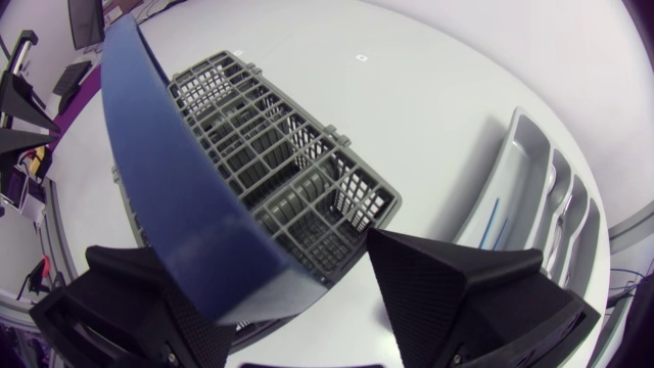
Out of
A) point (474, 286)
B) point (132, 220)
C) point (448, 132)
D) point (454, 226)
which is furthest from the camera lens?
point (448, 132)

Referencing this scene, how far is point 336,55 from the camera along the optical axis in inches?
14.67

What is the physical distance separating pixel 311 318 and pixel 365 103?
0.281m

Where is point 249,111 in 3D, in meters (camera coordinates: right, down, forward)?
(-0.050, -0.044, 0.162)

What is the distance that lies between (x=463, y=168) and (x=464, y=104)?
12.9 cm

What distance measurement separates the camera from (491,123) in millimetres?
303

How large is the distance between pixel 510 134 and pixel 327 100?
263mm

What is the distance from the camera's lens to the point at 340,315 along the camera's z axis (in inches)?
7.80

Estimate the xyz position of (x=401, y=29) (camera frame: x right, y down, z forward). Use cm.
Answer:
(18.7, -32.2, 42.6)

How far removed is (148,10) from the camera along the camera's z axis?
678 millimetres

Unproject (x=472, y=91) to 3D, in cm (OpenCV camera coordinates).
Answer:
(28.2, -14.7, 33.6)

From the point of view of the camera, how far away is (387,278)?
0.086 metres

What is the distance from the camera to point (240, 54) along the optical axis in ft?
1.270

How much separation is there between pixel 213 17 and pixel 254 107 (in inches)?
22.23

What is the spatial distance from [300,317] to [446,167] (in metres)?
0.247

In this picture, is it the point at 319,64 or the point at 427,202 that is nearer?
the point at 427,202

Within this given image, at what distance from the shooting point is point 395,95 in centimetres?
32.6

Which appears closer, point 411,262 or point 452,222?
point 411,262

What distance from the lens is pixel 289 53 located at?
379mm

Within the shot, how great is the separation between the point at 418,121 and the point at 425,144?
40mm

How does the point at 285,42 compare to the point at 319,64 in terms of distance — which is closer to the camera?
the point at 319,64

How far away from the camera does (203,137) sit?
150 millimetres

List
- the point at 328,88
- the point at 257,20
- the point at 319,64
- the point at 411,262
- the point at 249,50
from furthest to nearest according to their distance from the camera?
the point at 257,20, the point at 249,50, the point at 319,64, the point at 328,88, the point at 411,262
